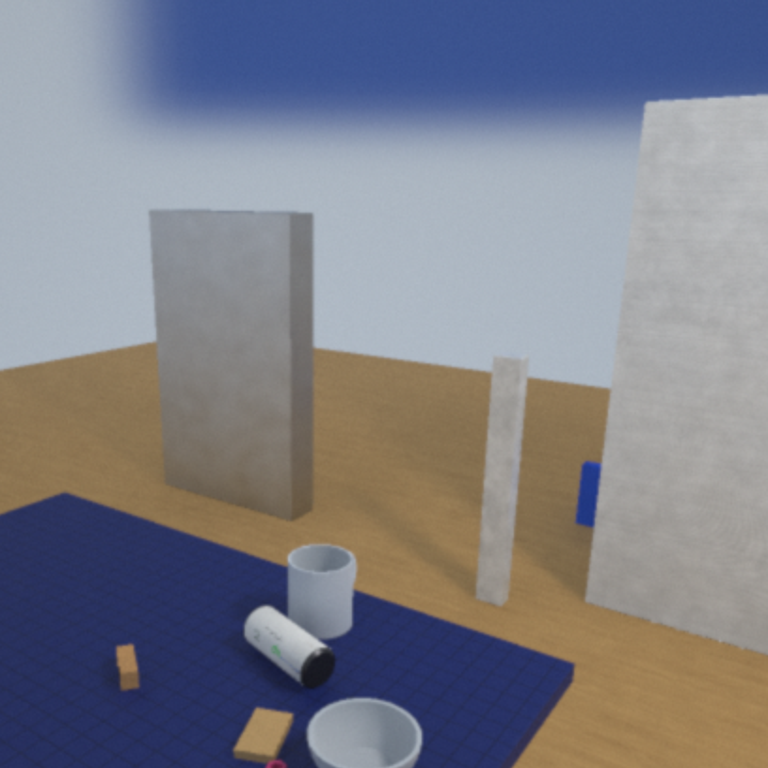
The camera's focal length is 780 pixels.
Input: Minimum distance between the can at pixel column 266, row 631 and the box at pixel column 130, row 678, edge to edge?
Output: ~140 millimetres
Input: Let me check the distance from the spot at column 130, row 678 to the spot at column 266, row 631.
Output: ~172 millimetres
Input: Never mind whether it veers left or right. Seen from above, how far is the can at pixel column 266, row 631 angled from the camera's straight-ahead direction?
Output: ~42 degrees
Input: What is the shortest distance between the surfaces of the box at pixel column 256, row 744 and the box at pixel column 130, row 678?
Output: ~156 millimetres
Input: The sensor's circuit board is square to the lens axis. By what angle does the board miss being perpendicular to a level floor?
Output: ~13 degrees
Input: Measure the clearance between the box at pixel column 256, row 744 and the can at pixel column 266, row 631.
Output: ~52 millimetres
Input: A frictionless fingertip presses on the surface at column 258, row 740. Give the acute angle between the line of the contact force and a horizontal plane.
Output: ~90 degrees
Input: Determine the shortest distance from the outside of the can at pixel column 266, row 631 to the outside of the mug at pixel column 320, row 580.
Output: ~24 millimetres
